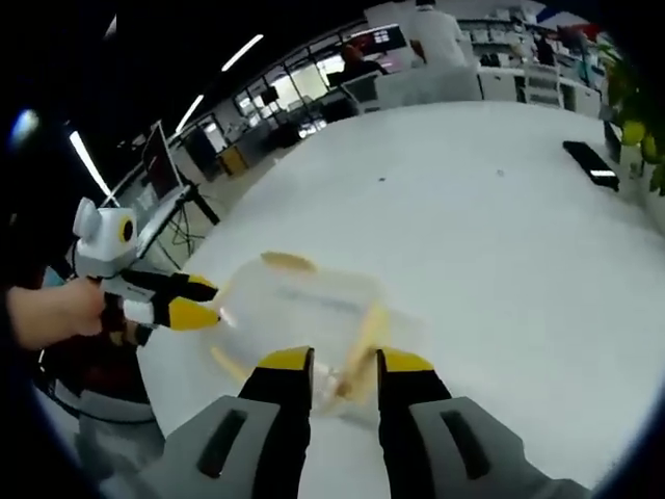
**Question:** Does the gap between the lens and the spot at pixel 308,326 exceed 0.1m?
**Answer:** Yes

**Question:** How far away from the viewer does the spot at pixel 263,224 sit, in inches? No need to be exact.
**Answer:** 18in.

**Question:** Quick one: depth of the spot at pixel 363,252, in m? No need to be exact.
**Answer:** Approximately 0.28m.

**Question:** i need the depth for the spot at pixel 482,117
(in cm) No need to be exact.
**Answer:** It's roughly 43cm from the lens.

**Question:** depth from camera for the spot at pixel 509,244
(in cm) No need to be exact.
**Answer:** Looks like 19cm.

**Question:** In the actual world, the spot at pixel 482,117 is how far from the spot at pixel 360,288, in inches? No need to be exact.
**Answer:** ~23in

